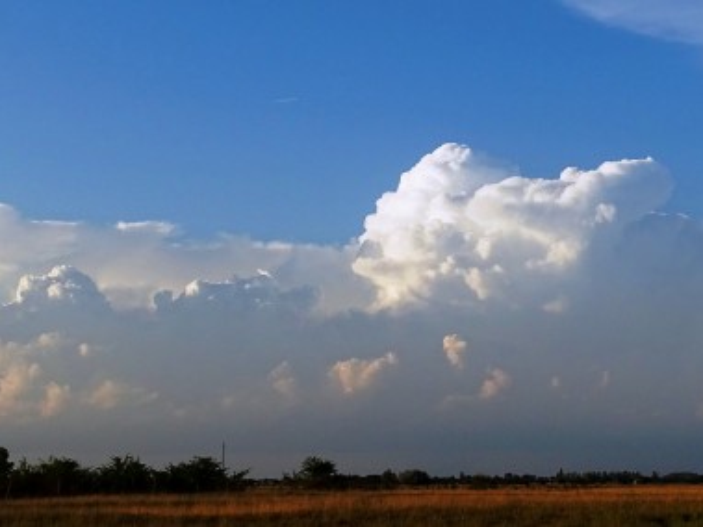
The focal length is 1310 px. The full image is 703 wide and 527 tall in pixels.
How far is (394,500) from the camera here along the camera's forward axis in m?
59.6

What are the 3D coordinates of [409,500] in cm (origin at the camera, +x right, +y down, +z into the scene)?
(264, 1084, 5972)

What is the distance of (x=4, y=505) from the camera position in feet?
186

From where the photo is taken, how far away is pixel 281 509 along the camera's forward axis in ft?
161

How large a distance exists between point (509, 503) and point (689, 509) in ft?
26.4

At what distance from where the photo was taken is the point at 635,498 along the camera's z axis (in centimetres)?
6080

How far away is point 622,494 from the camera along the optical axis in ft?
232

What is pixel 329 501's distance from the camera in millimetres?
56417

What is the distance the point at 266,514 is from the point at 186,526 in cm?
391

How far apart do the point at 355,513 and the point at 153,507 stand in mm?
10466

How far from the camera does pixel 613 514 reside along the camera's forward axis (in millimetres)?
44277

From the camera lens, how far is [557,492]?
259 ft

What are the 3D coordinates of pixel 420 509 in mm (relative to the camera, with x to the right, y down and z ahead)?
(2568, 9195, 48741)

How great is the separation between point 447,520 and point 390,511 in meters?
4.17

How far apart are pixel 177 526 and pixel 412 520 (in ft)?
25.1

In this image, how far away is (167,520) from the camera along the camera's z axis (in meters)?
44.6

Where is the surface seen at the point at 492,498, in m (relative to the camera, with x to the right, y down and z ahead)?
(6.61, 11.02, 61.00)
